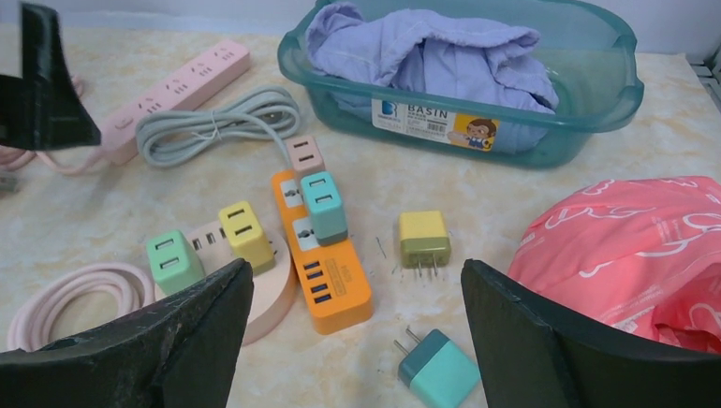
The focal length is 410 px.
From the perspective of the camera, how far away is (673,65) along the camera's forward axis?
53.1 centimetres

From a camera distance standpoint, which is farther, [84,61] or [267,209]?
[84,61]

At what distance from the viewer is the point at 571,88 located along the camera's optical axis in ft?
1.612

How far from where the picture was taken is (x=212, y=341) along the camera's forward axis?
0.109 metres

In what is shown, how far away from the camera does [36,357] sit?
0.064m

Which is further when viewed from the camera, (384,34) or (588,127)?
(384,34)

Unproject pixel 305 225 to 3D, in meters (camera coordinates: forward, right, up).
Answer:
(0.345, -0.046, -0.018)

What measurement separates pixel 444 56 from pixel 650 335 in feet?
1.027

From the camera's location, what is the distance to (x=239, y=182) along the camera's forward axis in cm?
42.6

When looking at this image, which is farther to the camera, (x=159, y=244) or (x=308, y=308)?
(x=308, y=308)

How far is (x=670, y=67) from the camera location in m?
0.527

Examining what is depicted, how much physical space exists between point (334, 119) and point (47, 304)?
0.315 meters

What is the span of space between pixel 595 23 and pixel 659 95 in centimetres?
12.5

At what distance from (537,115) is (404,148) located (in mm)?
146

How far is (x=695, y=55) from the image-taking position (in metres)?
0.569

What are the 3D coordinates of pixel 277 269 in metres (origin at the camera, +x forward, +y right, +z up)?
(0.321, -0.065, -0.052)

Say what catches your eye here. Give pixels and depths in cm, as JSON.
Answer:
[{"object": "yellow plug", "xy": [424, 239], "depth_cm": 33.5}, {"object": "orange power strip", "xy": [334, 269], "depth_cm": 31.7}, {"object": "table", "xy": [536, 199], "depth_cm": 39.2}, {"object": "teal plug", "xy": [438, 370], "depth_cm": 26.7}]

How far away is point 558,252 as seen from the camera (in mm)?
259
